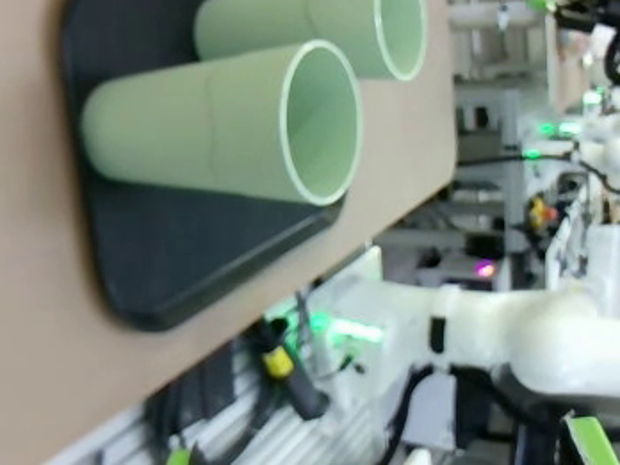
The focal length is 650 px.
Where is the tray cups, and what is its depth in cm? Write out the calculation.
Location: (223, 123)
Opposite edges: (221, 59), (221, 191)
Span in the image = 191 - 59 = 132 px
True span ≈ 7.1 cm
Depth = focal length · true span / span in the image = 650 · 7.1 / 132 = 35.0 cm
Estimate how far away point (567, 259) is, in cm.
256.8
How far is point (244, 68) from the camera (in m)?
0.323
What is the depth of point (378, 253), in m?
1.098
